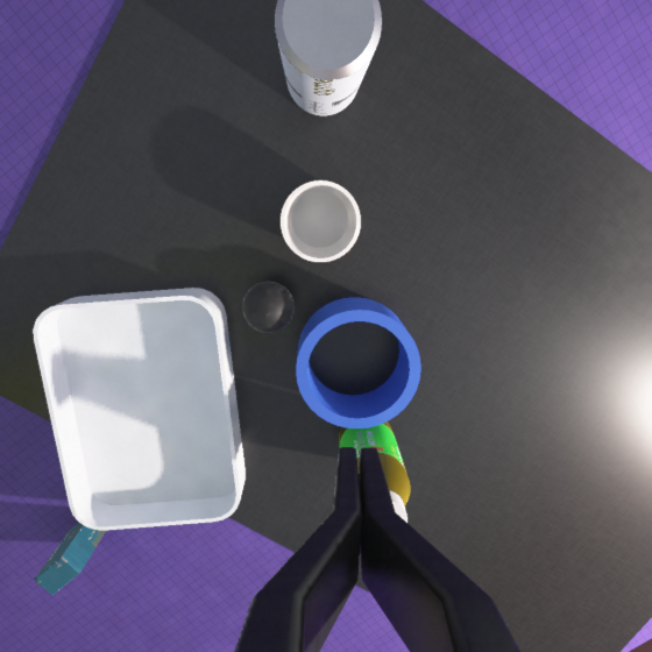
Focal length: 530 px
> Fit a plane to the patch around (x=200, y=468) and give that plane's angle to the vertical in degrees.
90
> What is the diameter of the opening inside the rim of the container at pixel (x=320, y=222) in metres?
0.050
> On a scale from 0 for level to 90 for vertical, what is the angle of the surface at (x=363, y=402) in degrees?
90
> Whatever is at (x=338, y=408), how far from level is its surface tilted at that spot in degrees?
89
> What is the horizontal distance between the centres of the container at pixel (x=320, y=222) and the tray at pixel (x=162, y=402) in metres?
0.206
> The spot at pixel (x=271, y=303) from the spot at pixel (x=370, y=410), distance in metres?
0.114
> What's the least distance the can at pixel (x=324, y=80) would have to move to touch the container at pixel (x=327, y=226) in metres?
0.047
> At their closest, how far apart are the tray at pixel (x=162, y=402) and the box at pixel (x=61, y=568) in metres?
0.011
